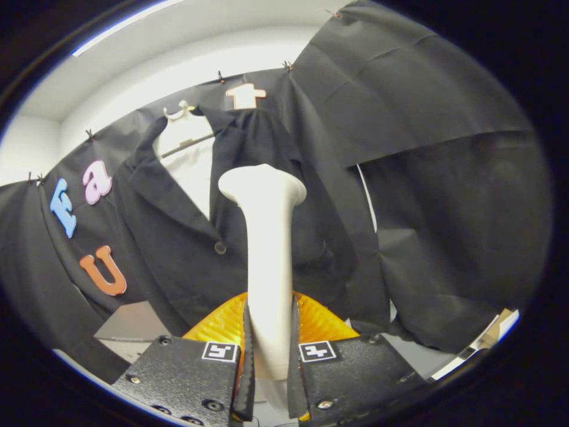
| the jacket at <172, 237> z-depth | 0.31 meters |
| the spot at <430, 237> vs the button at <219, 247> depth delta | 0.33 meters |
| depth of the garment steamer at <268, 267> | 0.12 meters |
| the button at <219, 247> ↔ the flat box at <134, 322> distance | 0.57 meters |
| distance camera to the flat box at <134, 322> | 0.40 meters |
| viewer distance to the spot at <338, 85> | 0.62 meters |
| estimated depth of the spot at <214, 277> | 0.32 meters |
